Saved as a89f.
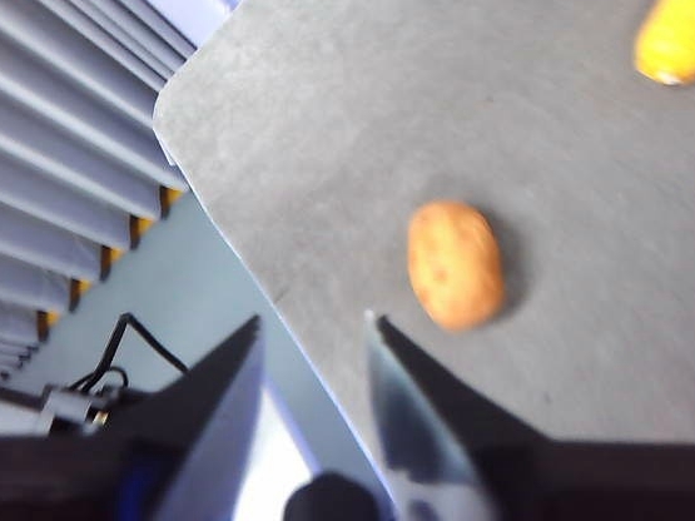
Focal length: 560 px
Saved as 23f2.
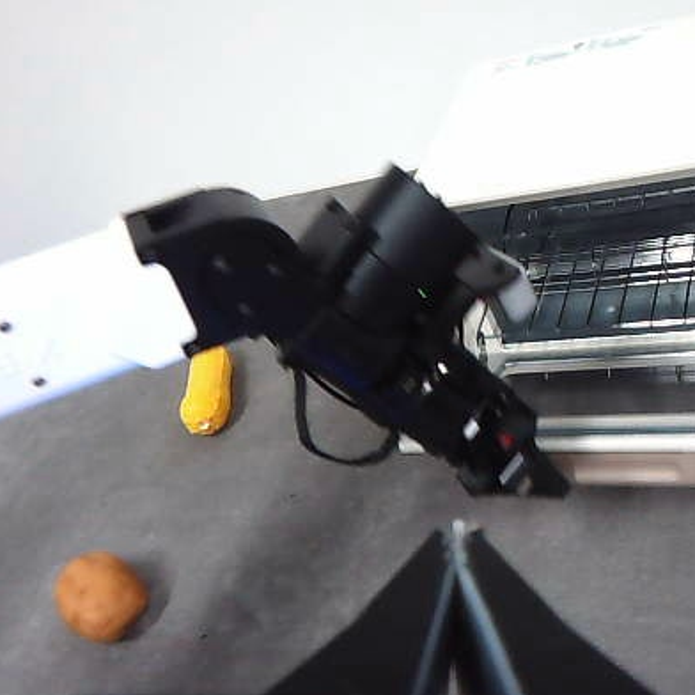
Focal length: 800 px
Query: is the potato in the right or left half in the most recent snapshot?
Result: left
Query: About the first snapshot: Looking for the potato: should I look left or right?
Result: right
